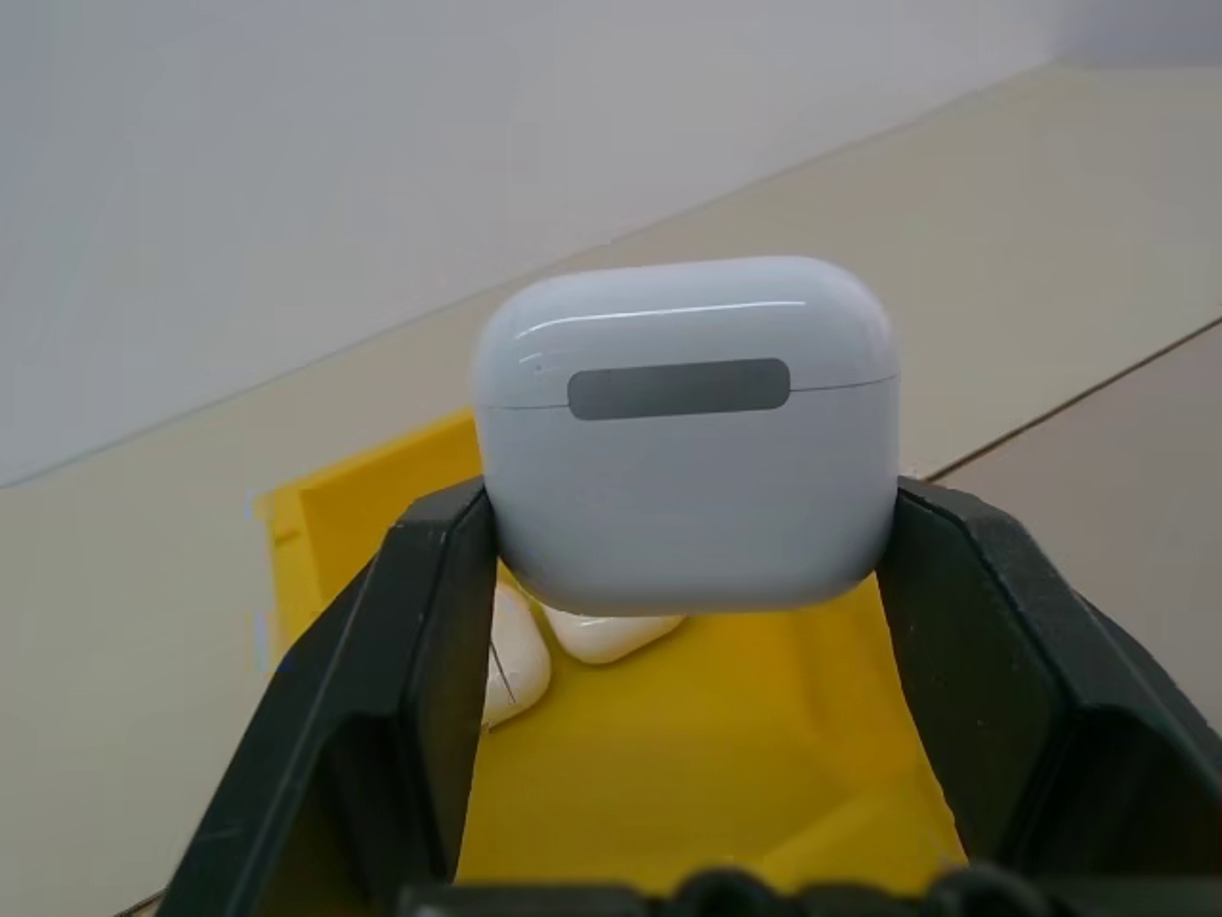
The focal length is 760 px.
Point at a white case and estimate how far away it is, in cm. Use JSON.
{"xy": [690, 421], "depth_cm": 8.4}
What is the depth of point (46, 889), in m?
0.214
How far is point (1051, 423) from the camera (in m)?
0.285
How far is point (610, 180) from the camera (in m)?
0.556
